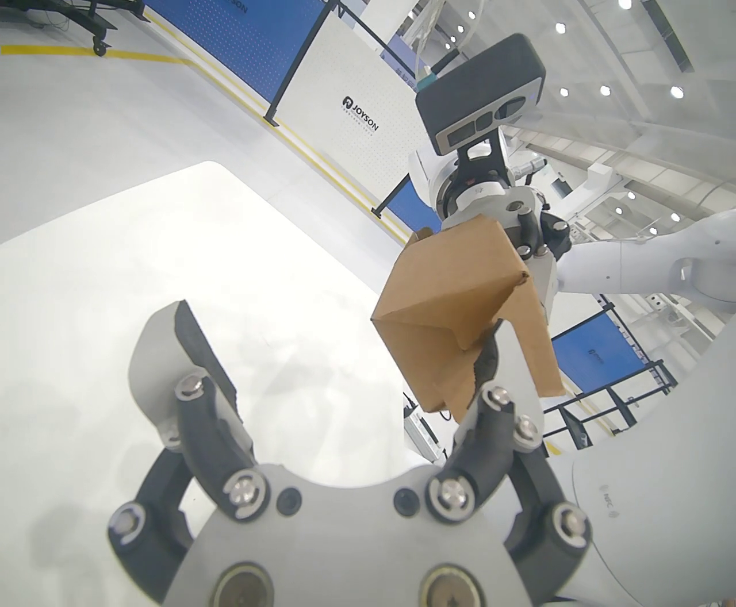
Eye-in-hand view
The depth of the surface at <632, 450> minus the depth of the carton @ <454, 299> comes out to 19 centimeters.
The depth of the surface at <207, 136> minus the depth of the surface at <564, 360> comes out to -192 centimeters.
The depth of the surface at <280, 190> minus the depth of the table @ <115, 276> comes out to 169 centimeters.
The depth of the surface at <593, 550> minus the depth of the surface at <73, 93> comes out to -92 centimeters.
